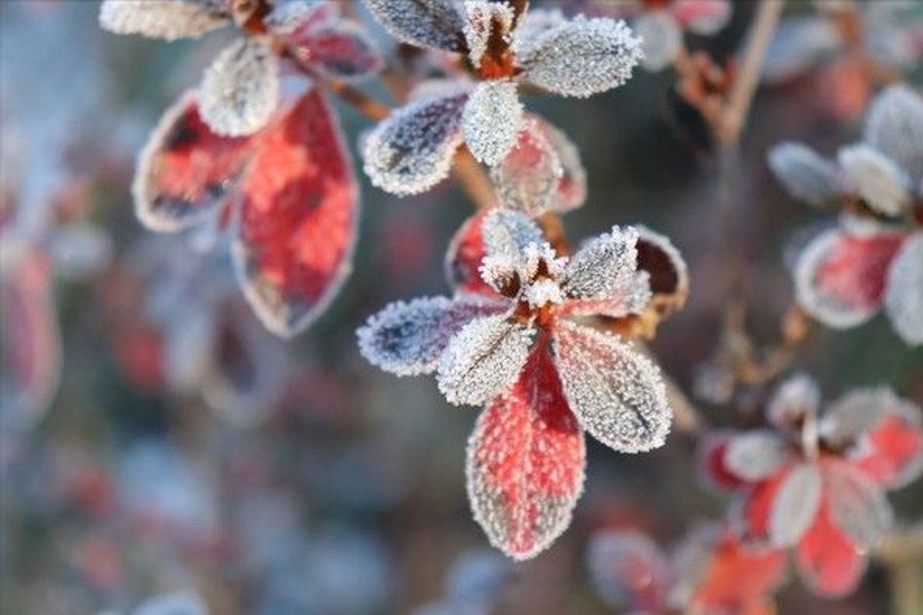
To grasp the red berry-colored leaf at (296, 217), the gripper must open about 0.014 m.
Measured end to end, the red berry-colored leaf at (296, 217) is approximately 0.029 m.
